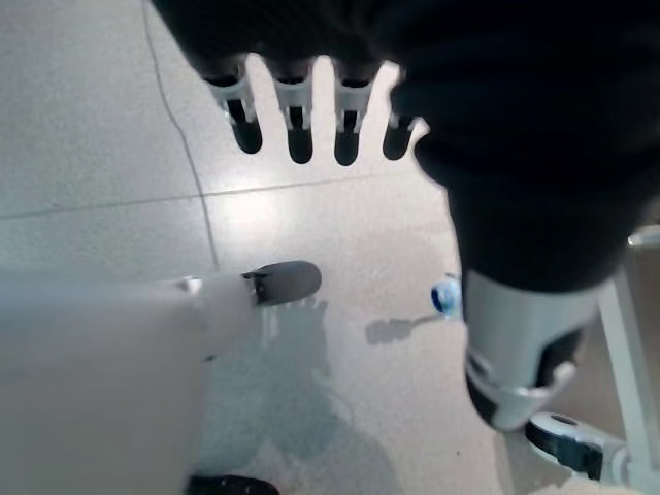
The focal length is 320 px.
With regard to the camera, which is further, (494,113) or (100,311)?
(100,311)

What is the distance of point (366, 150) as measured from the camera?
0.62 meters

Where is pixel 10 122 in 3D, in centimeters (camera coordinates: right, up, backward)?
(-54.2, 23.9, -53.1)

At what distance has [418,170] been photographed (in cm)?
63.1

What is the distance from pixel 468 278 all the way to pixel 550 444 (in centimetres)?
60.2

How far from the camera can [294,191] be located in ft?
1.91

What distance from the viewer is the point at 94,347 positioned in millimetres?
190

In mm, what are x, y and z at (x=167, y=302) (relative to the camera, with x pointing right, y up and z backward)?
(-128, -28, -246)

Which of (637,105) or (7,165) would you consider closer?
(637,105)

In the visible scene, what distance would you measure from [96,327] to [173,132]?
480 millimetres

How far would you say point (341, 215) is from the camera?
59.3 centimetres

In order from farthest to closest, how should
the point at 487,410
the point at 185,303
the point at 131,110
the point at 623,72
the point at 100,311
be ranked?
the point at 131,110
the point at 185,303
the point at 100,311
the point at 487,410
the point at 623,72

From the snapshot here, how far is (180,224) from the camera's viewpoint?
1.792 ft

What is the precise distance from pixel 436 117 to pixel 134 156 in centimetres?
62.0

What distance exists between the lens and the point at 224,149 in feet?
1.87

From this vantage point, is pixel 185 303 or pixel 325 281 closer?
pixel 185 303

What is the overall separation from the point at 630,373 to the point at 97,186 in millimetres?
873

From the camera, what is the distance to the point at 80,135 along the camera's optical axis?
0.55m

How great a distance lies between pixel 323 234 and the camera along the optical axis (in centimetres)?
58.2

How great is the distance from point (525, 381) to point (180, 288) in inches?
10.01

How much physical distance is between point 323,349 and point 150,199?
38.8cm

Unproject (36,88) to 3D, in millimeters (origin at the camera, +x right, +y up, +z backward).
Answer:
(-510, 303, -543)

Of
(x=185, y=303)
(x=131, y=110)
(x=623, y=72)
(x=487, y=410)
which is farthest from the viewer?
(x=131, y=110)
